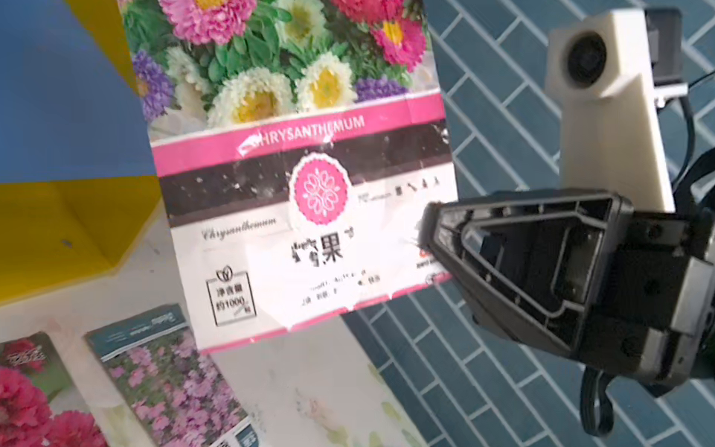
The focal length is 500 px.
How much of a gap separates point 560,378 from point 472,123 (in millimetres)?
333

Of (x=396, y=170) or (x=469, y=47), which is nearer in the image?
(x=396, y=170)

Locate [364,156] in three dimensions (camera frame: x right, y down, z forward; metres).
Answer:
(0.001, -0.023, 0.196)

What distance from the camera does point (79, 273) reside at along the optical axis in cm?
41.5

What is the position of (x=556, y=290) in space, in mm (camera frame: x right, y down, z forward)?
(81, 28, 222)

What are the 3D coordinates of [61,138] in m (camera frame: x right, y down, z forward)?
(-0.194, -0.051, 0.308)

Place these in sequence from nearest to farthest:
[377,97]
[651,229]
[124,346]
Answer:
[377,97], [651,229], [124,346]

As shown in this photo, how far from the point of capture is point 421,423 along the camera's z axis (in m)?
0.75

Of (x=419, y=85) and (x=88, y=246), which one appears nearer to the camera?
(x=419, y=85)

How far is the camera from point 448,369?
73.1 centimetres

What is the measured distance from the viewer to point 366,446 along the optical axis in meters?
0.58

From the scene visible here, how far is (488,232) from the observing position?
0.23m

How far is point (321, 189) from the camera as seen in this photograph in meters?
0.19

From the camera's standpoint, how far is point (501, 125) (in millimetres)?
695

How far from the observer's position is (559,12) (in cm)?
67.0

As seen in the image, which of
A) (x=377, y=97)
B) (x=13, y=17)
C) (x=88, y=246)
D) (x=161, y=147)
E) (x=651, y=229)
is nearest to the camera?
(x=161, y=147)

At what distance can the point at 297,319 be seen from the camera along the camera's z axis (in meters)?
0.17

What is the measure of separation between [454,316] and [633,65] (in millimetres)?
536

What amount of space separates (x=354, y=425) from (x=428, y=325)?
0.21 m

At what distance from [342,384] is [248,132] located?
0.50m

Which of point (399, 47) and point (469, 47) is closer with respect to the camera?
point (399, 47)

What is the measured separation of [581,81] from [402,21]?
0.09 metres

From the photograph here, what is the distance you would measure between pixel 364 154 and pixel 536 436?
0.62 m
